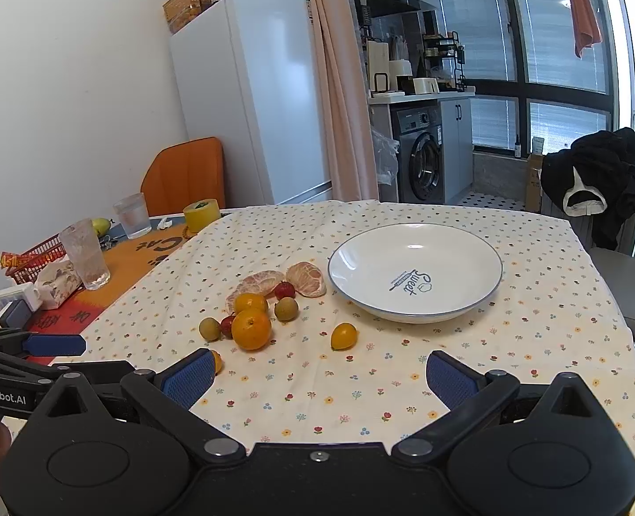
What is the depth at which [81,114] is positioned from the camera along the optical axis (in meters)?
1.016

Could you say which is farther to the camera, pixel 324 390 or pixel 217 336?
pixel 217 336

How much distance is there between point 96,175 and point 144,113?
347mm

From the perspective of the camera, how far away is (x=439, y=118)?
1.997 m

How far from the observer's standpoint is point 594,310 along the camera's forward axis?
0.282m

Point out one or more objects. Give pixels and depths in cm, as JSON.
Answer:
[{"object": "red basket", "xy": [38, 261], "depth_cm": 56.3}, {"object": "empty white plate", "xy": [416, 273], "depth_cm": 41.0}]

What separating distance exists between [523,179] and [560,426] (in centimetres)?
284.8

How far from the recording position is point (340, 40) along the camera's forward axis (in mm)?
1177

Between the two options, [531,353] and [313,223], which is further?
[313,223]

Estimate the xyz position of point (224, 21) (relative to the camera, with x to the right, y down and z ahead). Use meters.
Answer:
(-0.333, -0.856, 0.931)

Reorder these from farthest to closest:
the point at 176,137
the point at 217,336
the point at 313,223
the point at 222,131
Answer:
the point at 176,137
the point at 222,131
the point at 313,223
the point at 217,336

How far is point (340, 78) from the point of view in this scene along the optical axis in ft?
4.084

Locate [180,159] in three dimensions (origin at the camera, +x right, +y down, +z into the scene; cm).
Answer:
(-59.0, -43.0, 129.5)

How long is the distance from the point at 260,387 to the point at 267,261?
25.2 cm

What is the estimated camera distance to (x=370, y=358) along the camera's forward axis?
0.303 metres

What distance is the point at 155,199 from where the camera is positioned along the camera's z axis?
1.322 meters

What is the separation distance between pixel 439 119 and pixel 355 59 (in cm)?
100.2

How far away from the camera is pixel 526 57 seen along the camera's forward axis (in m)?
1.871
